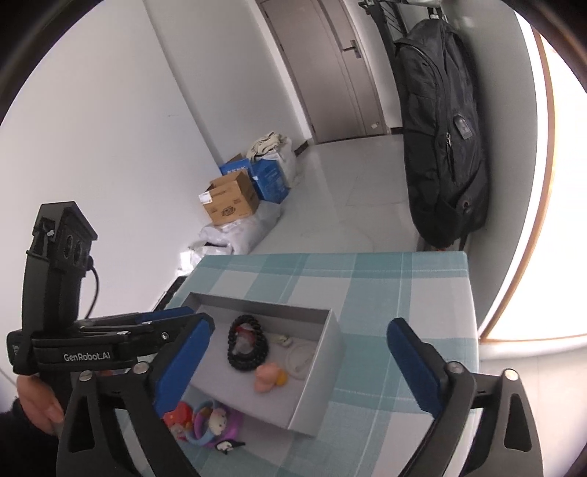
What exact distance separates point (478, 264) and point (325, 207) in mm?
954

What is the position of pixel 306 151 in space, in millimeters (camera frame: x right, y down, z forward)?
(75, -1130, 2283)

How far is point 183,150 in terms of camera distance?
105.8 cm

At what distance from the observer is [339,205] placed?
1.224 meters

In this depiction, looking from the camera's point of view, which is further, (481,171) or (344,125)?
(344,125)

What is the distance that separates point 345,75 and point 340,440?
2513 millimetres

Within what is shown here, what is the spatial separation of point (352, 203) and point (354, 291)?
1032 mm

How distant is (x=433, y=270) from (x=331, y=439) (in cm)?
20.4

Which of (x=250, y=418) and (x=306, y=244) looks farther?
(x=306, y=244)

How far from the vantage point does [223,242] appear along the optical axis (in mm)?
1124

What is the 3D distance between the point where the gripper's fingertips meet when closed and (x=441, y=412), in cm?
9.4

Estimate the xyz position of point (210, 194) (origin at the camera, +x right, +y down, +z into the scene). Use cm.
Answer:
(-47.5, -32.4, 111.0)

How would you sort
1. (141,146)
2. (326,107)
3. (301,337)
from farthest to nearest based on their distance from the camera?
(326,107)
(141,146)
(301,337)

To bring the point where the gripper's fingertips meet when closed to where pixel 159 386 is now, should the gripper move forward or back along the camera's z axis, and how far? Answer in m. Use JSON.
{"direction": "back", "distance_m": 0.073}

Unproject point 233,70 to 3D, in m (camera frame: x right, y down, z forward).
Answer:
(-0.521, -1.458, 1.292)

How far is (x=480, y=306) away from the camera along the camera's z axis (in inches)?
13.38

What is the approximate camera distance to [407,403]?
0.139 metres

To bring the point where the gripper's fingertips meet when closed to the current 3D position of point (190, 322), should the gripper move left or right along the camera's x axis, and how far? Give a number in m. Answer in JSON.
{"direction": "left", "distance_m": 0.054}

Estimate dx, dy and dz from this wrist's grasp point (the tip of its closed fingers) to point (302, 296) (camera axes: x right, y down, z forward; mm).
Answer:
(2, 14, 145)

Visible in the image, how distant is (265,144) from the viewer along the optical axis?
1332mm

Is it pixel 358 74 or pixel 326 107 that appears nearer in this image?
pixel 358 74

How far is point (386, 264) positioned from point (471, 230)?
262mm

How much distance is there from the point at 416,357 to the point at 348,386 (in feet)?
0.401

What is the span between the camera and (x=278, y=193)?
143.6cm

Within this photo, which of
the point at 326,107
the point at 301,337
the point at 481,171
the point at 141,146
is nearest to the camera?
the point at 301,337

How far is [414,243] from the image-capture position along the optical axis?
0.831 metres

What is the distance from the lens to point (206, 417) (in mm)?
170
